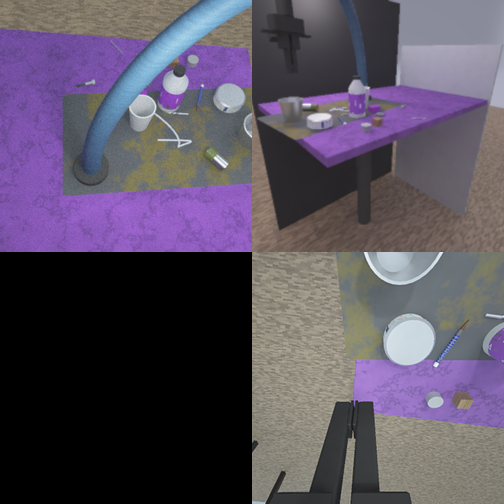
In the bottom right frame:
Operator: Depth estimate for the cylinder at (434, 399), please. [m]
Robot: 0.333 m
Operator: Is it the case that the pen at (450, 344) is closer to the camera than the can at (409, 339)? (Y/N)
Robot: N
Operator: Can you tell me whether the spot at (290, 360) or the block at (462, 400) is closer to the camera?
Robot: The block at (462, 400)
